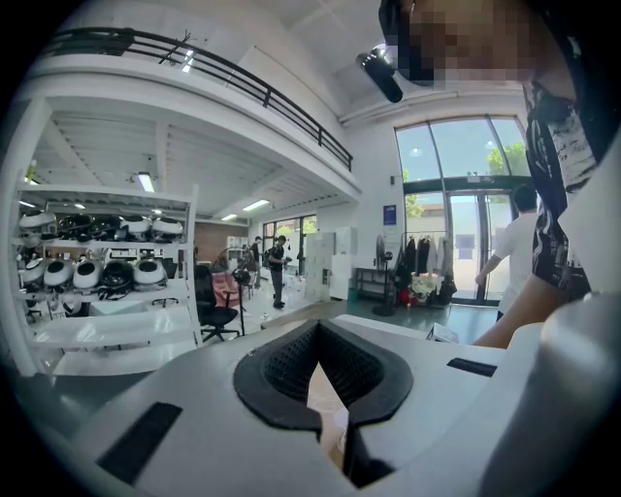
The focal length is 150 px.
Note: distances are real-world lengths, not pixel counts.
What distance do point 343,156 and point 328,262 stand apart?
2.81 metres

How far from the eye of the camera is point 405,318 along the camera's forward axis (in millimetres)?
2198

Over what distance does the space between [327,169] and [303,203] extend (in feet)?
7.65

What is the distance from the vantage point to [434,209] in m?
2.75

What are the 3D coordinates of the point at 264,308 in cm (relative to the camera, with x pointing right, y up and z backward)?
(-121.1, -148.1, -331.8)

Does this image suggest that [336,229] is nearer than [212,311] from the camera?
No

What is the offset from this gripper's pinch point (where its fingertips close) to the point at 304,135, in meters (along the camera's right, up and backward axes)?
(-0.163, 1.771, -1.819)

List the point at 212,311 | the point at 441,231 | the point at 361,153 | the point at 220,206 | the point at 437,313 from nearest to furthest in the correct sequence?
1. the point at 212,311
2. the point at 437,313
3. the point at 441,231
4. the point at 361,153
5. the point at 220,206

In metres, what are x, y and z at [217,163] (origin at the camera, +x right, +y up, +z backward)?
(-1.781, 1.551, -2.212)

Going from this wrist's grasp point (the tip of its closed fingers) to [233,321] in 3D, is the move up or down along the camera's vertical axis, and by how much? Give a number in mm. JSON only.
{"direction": "down", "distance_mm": 1410}

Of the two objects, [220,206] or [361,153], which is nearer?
[361,153]

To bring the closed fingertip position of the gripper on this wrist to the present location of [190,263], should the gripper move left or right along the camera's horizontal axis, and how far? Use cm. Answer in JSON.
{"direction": "left", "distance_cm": 115.1}

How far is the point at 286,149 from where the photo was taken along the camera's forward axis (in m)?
1.81

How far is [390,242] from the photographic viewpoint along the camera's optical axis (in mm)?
3160

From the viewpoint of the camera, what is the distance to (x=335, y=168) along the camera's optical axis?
262.9cm

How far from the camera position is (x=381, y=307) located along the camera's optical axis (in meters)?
2.73

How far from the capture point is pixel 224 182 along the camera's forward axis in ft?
9.70

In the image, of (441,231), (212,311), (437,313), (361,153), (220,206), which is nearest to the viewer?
(212,311)

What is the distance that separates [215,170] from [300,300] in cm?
370.9

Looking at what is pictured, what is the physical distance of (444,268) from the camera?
2.19m

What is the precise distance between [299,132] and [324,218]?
8.800 feet

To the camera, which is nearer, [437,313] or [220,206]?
[437,313]

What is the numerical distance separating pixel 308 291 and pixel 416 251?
291.6 cm

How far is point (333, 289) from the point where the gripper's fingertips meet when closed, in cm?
359.4

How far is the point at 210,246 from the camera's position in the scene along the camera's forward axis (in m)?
5.60

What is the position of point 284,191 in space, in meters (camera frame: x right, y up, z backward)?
(-0.795, 1.505, -3.779)

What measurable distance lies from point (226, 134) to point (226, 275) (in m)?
2.89
